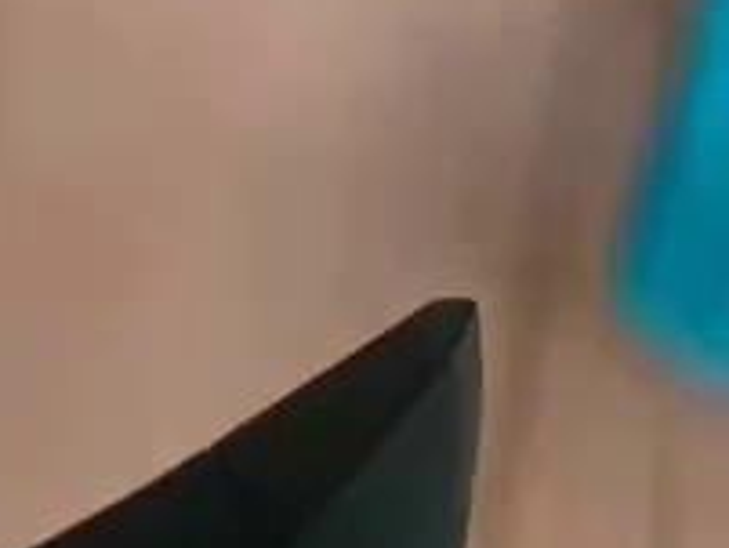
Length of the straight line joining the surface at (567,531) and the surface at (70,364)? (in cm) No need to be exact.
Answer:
6 centimetres.
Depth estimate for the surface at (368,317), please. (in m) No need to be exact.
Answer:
0.15 metres.
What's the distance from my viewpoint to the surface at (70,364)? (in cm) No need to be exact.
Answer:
15 centimetres.
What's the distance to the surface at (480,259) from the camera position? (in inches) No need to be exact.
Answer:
6 inches.
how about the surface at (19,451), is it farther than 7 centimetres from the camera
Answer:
Yep.
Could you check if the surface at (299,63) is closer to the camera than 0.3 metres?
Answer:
Yep.
